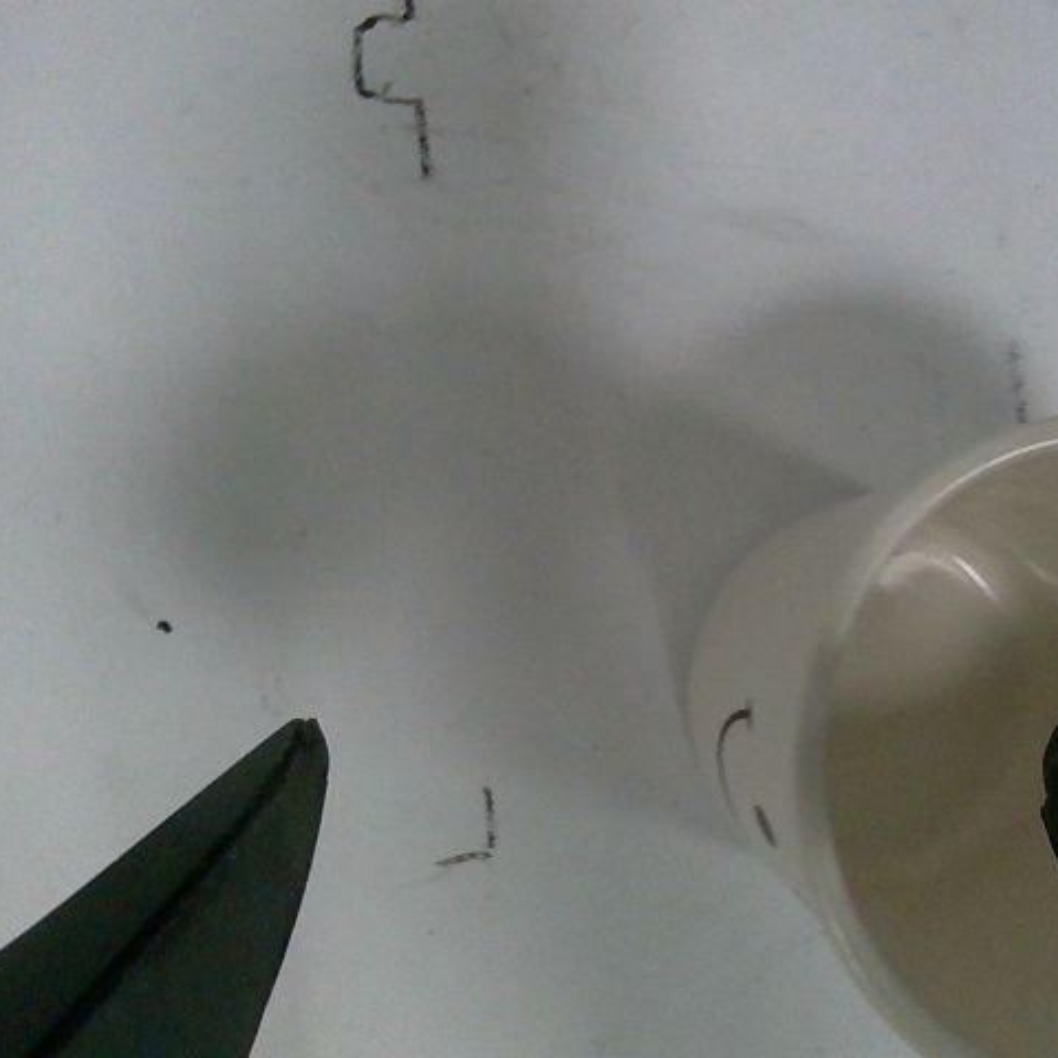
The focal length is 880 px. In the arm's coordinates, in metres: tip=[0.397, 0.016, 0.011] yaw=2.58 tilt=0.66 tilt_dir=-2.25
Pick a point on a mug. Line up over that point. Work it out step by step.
Mug: at (984, 730)
Where the gripper would land: (582, 692)
Error right in the image: about 0.093 m
Error up in the image: about -0.007 m
Image right, in the arm's axes = (cos(yaw), sin(yaw)) = (cos(2.58), sin(2.58)) = (-0.846, 0.533)
Image up, in the arm's axes = (-sin(yaw), cos(yaw)) = (-0.533, -0.846)
Move = error right * image right + error up * image up = 0.093 * (-0.846, 0.533) + (-0.007) * (-0.533, -0.846) = (-0.075, 0.055) m
Target = tip + move = (0.397, 0.016) + (-0.075, 0.055) = (0.322, 0.071) m
Length of the move = sqrt((-0.075)^2 + 0.055^2) = 0.093 m
Lined up before moving (within 0.02 m)? 0.093 >= 0.02, so no
